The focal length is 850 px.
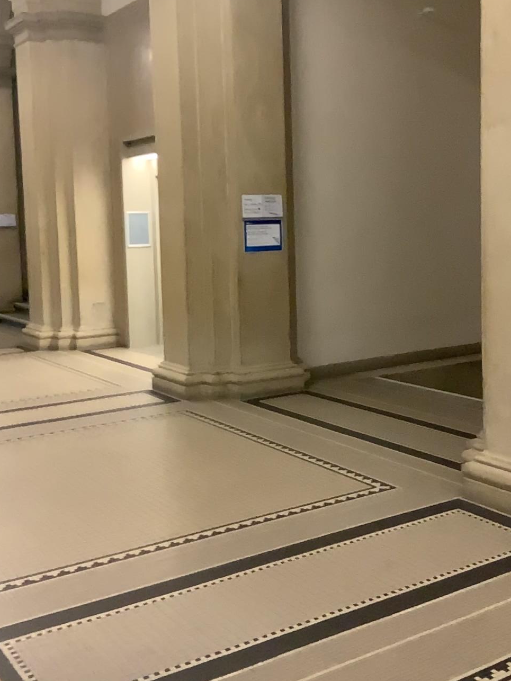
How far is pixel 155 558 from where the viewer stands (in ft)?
13.1

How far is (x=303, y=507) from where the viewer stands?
4.59 m

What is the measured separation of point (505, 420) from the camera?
4.52 meters

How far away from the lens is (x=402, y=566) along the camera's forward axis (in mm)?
3799

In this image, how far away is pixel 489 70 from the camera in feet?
14.2

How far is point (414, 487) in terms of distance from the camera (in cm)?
481

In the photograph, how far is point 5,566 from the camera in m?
3.95

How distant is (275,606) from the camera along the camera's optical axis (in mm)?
3463

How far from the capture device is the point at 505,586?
3.55 metres

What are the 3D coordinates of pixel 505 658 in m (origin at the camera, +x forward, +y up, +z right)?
(2.98, -1.10, 0.87)
